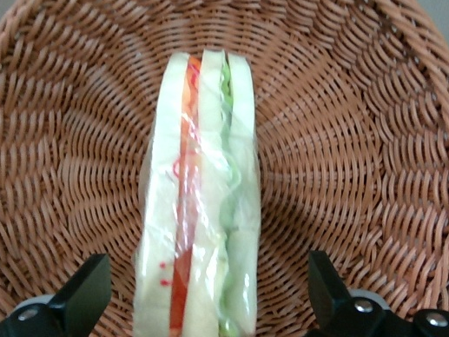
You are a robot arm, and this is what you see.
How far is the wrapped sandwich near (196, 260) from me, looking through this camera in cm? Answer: 13
